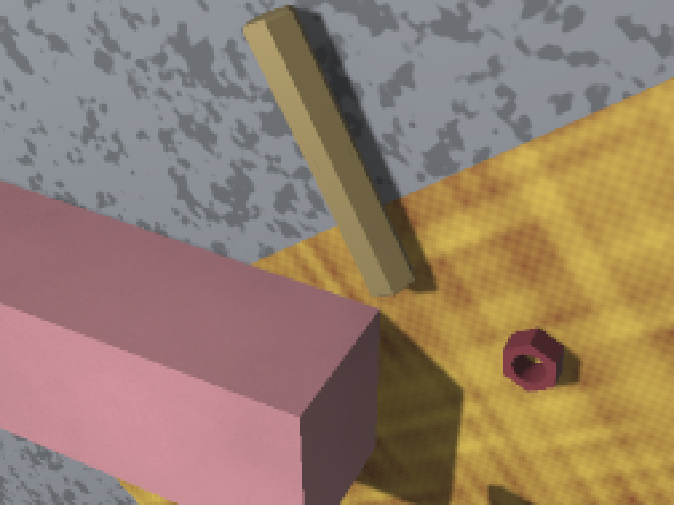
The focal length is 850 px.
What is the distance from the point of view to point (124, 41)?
0.507 ft

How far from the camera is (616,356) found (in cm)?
13.9

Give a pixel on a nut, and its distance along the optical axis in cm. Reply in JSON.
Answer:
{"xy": [530, 370], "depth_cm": 14.8}

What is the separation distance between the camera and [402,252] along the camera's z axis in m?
0.145

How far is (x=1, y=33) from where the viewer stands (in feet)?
0.553

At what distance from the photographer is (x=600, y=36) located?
11.1 centimetres

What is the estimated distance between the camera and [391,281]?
0.145m

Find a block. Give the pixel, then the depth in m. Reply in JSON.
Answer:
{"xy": [127, 351], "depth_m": 0.153}

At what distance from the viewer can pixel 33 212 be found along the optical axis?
185 mm

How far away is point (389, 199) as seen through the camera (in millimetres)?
145
